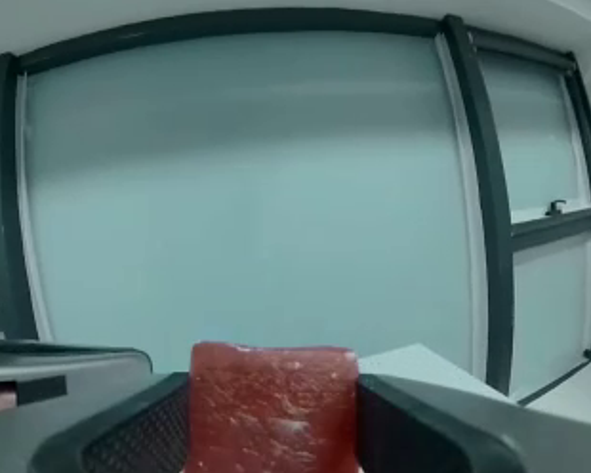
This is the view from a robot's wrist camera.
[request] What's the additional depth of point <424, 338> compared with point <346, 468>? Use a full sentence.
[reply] Behind point <346, 468>, at a greater camera distance, sits point <424, 338>, by 92.7cm.
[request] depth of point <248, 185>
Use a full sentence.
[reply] Relative to the camera, point <248, 185> sits at a depth of 86.8cm.
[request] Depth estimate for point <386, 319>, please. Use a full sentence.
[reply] In camera coordinates, point <386, 319> has a depth of 97.4cm.
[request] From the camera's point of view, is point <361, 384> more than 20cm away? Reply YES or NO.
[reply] NO
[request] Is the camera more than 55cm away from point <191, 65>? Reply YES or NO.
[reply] YES
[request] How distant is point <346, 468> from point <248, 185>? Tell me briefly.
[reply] Straight-line distance, point <248, 185> to point <346, 468>: 83.4cm.
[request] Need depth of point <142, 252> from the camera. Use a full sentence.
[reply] From the lens, point <142, 252> is about 80.7cm away.
